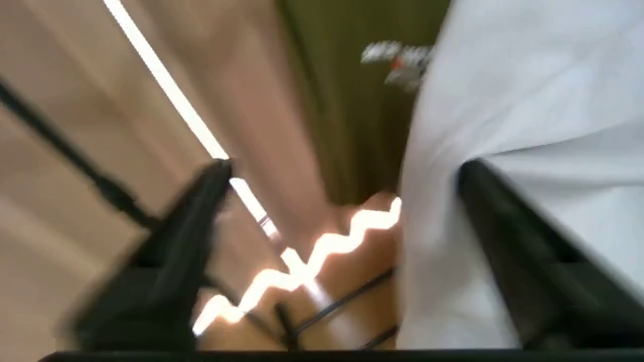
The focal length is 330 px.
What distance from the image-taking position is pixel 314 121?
0.650 metres

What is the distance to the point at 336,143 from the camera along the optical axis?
0.667 metres

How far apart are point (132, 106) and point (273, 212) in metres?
0.457

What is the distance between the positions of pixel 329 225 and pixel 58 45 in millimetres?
824

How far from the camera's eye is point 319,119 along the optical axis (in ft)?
2.107

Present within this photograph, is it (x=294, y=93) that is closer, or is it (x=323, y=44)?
(x=323, y=44)

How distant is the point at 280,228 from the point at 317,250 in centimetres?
21.5

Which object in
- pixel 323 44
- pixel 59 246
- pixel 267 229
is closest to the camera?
pixel 323 44

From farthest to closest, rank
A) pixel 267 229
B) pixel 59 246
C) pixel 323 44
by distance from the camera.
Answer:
pixel 267 229, pixel 59 246, pixel 323 44

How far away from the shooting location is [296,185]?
92.4 cm

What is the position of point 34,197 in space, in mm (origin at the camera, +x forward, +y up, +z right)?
(650, -35, -582)

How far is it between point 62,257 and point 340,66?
78.0cm

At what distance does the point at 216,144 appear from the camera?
738mm

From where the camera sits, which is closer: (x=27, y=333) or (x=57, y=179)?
(x=57, y=179)

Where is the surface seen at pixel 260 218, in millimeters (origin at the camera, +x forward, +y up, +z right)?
(924, -108, -171)

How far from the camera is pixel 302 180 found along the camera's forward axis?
91.9cm

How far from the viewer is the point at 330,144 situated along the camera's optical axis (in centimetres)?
67.8

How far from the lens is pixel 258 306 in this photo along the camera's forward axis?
110.2 centimetres

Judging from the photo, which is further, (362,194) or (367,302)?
(367,302)

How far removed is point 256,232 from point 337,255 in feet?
1.114

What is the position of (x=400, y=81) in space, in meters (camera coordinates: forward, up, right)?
(0.559, 0.171, 0.139)

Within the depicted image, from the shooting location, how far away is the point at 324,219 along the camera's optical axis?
1.063 metres

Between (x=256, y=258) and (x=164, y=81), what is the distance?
622 mm
